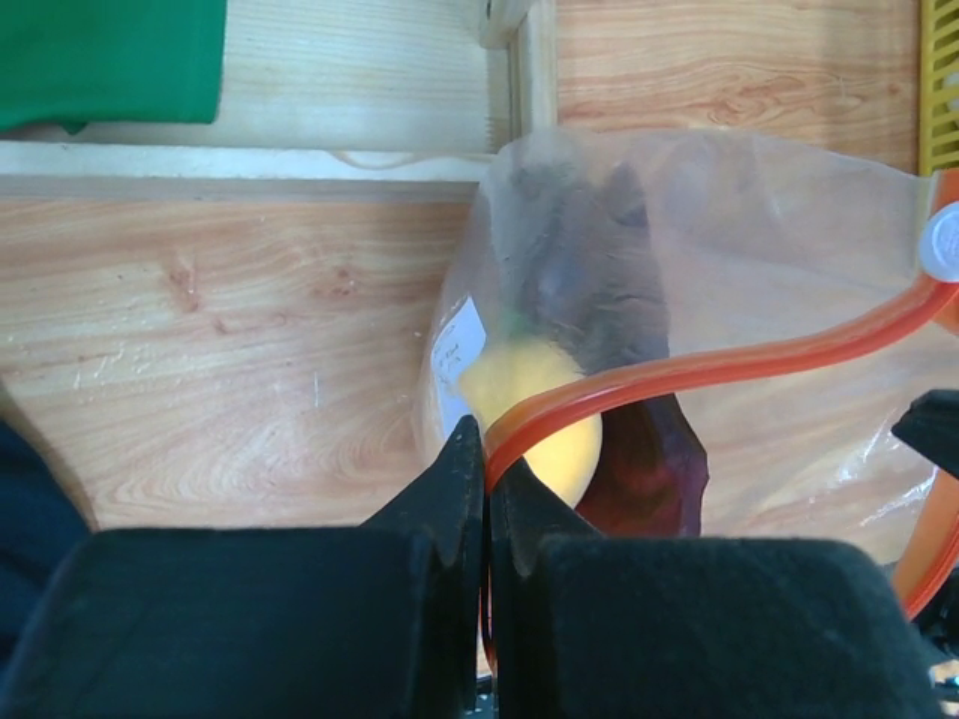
[request] you're the gripper. is the bag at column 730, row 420 less than 18 cm from your fingertips? True or false?
[reply] false
